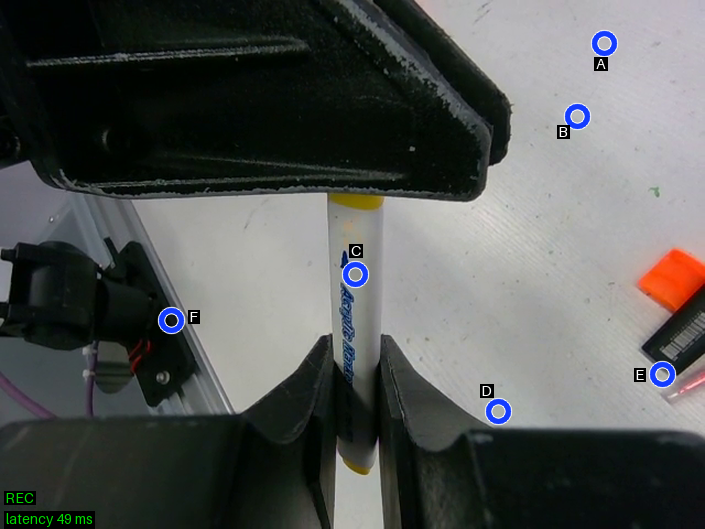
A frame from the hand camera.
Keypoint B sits 324 mm from the camera.
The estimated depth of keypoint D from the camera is 302 mm.
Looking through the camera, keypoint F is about 459 mm away.
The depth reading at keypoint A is 327 mm.
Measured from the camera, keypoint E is 264 mm away.
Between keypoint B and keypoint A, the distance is 62 mm.
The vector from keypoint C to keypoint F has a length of 415 mm.
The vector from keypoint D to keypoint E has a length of 104 mm.
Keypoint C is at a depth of 99 mm.
